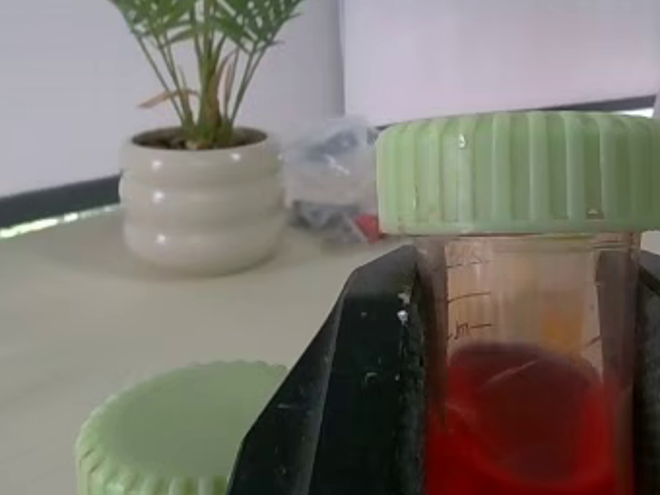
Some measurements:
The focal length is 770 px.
- From this vantage point, how far off is the potted plant at (214, 134) (cm)? Roughly is fine.
= 50
- Distance of the surface at (220, 177) from the lens (cm)? Roughly is fine.
= 46
- Distance from camera to the surface at (354, 239) minus distance to the surface at (618, 177): what is it (cm)? Roughly is fine.
= 47
